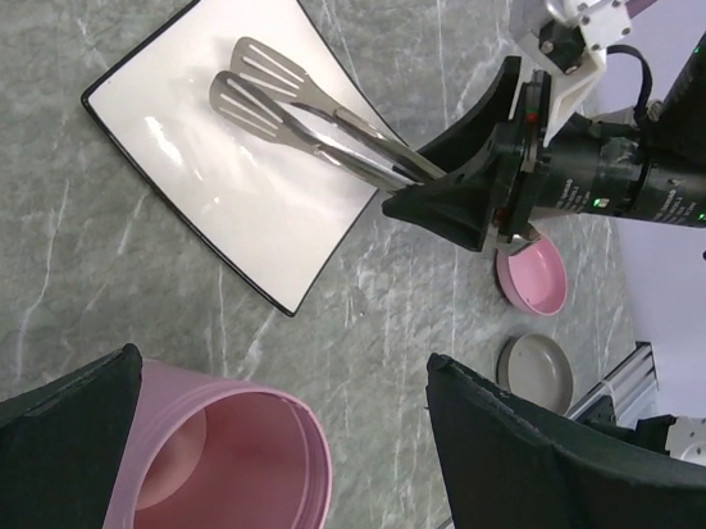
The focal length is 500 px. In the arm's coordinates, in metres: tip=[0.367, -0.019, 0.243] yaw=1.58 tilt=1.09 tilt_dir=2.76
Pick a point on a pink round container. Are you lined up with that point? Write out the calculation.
Pink round container: at (221, 486)
Going straight down, the gripper lands at: (96, 348)
Offset right in the image ≈ 0.071 m
Offset up in the image ≈ -0.090 m
Image right, in the arm's axes = (cos(yaw), sin(yaw)) = (cos(1.58), sin(1.58)) = (-0.009, 1.000)
Image up, in the arm's axes = (-sin(yaw), cos(yaw)) = (-1.000, -0.009)
Move = offset right * image right + offset up * image up = 0.071 * (-0.009, 1.000) + (-0.090) * (-1.000, -0.009) = (0.089, 0.072) m
New position = tip + move = (0.367, -0.019) + (0.089, 0.072) = (0.456, 0.053) m
Distance to move = sqrt(0.089^2 + 0.072^2) = 0.114 m
Lined up (within 0.02 m)? 0.114 >= 0.02, so no
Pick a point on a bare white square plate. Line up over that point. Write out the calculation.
Bare white square plate: at (188, 146)
Going straight down, the gripper lands at: (96, 348)
Offset right in the image ≈ 0.054 m
Offset up in the image ≈ 0.148 m
Image right, in the arm's axes = (cos(yaw), sin(yaw)) = (cos(1.58), sin(1.58)) = (-0.009, 1.000)
Image up, in the arm's axes = (-sin(yaw), cos(yaw)) = (-1.000, -0.009)
Move = offset right * image right + offset up * image up = 0.054 * (-0.009, 1.000) + 0.148 * (-1.000, -0.009) = (-0.148, 0.053) m
New position = tip + move = (0.367, -0.019) + (-0.148, 0.053) = (0.219, 0.034) m
Distance to move = sqrt((-0.148)^2 + 0.053^2) = 0.157 m
Lined up before the move (within 0.02 m)? 0.157 >= 0.02, so no
